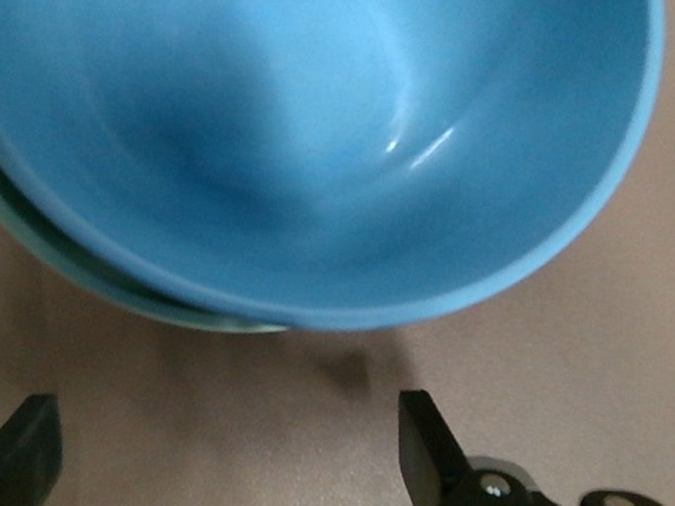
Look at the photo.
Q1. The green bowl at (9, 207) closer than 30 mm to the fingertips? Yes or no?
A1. no

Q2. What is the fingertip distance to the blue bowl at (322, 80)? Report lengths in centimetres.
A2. The distance from the fingertips to the blue bowl at (322, 80) is 10.0 cm.

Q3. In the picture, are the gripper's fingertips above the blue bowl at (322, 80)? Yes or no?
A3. No.

